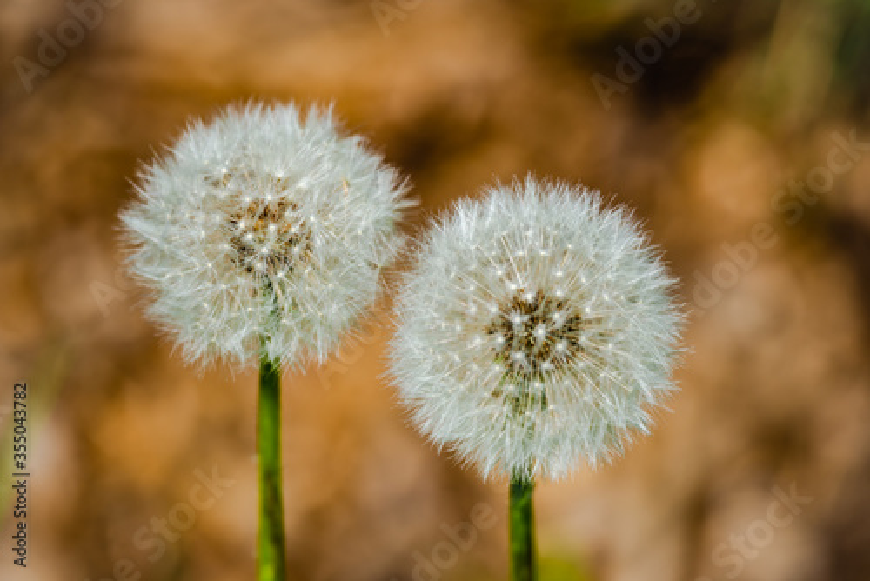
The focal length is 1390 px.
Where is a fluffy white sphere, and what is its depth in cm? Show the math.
Location: (536, 333)
Edge pixels: (484, 475), (585, 190)
Apparent size = sqrt((585 - 484)^2 + (475 - 190)^2) = 302 px
Real size ≈ 4.4 cm
Distance from the camera = focal length * real size / apparent size = 1390 * 4.4 / 302 = 20.3 cm
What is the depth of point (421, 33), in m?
0.281
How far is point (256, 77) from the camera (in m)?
0.283
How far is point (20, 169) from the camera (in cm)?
28.5
